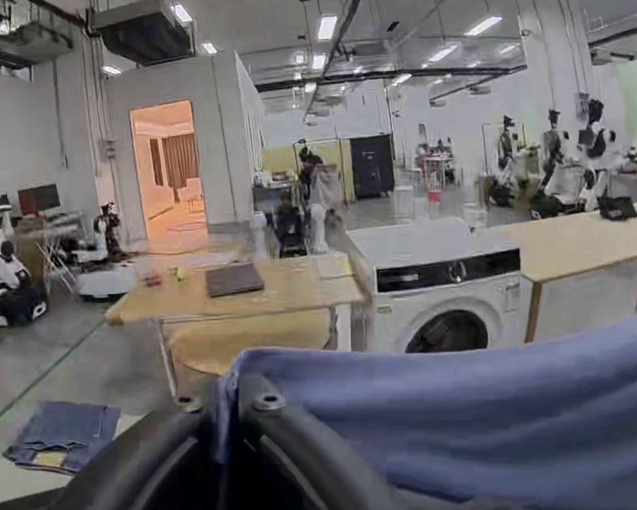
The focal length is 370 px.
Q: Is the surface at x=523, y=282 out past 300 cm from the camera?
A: no
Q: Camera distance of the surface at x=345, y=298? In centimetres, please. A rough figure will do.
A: 134 cm
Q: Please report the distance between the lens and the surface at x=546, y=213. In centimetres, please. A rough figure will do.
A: 476 cm
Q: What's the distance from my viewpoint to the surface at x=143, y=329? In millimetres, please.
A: 2704 mm
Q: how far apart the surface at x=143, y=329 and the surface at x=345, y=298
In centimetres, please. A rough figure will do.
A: 205 cm
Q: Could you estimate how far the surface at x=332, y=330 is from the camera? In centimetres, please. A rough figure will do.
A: 170 cm
